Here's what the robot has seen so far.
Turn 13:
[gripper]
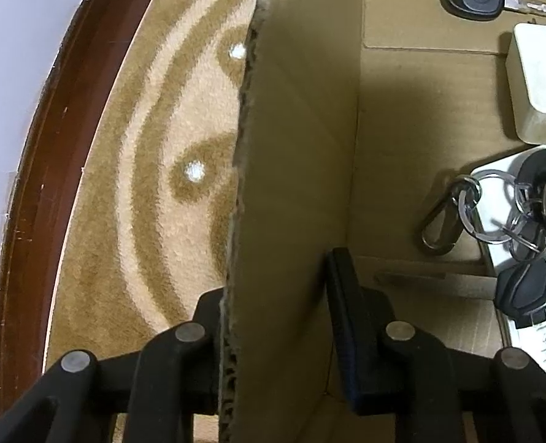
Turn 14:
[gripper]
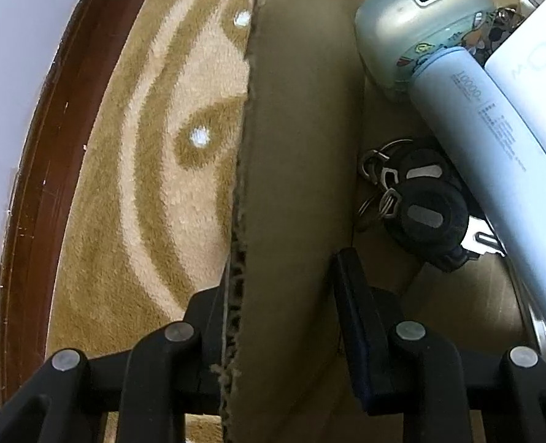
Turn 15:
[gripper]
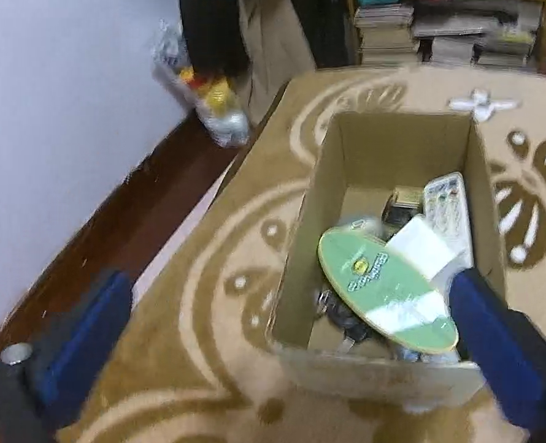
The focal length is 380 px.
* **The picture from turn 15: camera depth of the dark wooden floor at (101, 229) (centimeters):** 114
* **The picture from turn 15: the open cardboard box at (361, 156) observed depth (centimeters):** 39
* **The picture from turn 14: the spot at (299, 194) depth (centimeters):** 9
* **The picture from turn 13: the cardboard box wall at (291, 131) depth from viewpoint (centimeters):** 9
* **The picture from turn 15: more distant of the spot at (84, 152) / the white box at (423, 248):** spot at (84, 152)
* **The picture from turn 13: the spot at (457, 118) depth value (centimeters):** 15
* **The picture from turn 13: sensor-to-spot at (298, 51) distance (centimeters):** 9
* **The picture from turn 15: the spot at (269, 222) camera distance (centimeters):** 45
